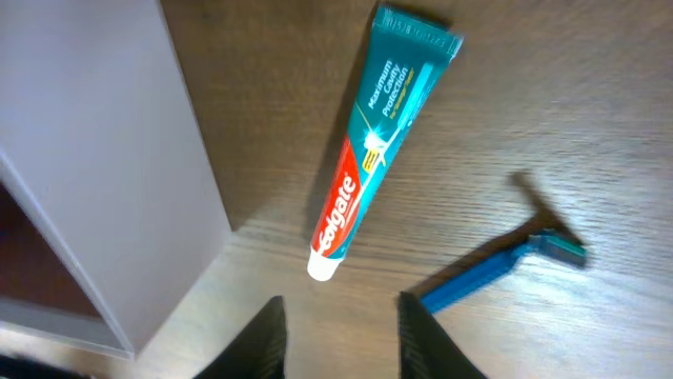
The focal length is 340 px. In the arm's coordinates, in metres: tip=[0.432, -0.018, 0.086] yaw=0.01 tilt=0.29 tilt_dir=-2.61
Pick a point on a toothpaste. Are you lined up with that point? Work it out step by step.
Toothpaste: pixel (373, 158)
Going straight down, the gripper lands at: (378, 171)
Gap right in the image ≈ -0.002 m
Gap up in the image ≈ 0.007 m
Image right, in the arm's axes = (cos(yaw), sin(yaw)) = (cos(0.01), sin(0.01)) = (1.000, 0.010)
Image up, in the arm's axes = (-sin(yaw), cos(yaw)) = (-0.010, 1.000)
Move = gap right × image right + gap up × image up = -0.002 × (1.000, 0.010) + 0.007 × (-0.010, 1.000) = (-0.002, 0.007) m
Target = tip + move = (0.432, -0.018) + (-0.002, 0.007) = (0.430, -0.011) m
Distance to move = √((-0.002)² + 0.007²) = 0.007 m
Lined up (within 0.02 m)? 0.007 < 0.02, so yes
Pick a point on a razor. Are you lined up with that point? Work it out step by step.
Razor: pixel (494, 267)
Going straight down, the gripper lands at: (378, 171)
Gap right in the image ≈ 0.065 m
Gap up in the image ≈ -0.053 m
Image right, in the arm's axes = (cos(yaw), sin(yaw)) = (cos(0.01), sin(0.01)) = (1.000, 0.010)
Image up, in the arm's axes = (-sin(yaw), cos(yaw)) = (-0.010, 1.000)
Move = gap right × image right + gap up × image up = 0.065 × (1.000, 0.010) + (-0.053) × (-0.010, 1.000) = (0.066, -0.052) m
Target = tip + move = (0.432, -0.018) + (0.066, -0.052) = (0.498, -0.070) m
Distance to move = √(0.066² + (-0.052)²) = 0.084 m
Lined up (within 0.02 m)? 0.084 ≥ 0.02, so no
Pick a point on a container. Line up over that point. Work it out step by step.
Container: pixel (106, 158)
Going straight down, the gripper lands at: (378, 171)
Gap right in the image ≈ -0.103 m
Gap up in the image ≈ 0.017 m
Image right, in the arm's axes = (cos(yaw), sin(yaw)) = (cos(0.01), sin(0.01)) = (1.000, 0.010)
Image up, in the arm's axes = (-sin(yaw), cos(yaw)) = (-0.010, 1.000)
Move = gap right × image right + gap up × image up = -0.103 × (1.000, 0.010) + 0.017 × (-0.010, 1.000) = (-0.103, 0.016) m
Target = tip + move = (0.432, -0.018) + (-0.103, 0.016) = (0.329, -0.002) m
Distance to move = √((-0.103)² + 0.016²) = 0.104 m
Lined up already (within 0.02 m)? 0.104 ≥ 0.02, so no
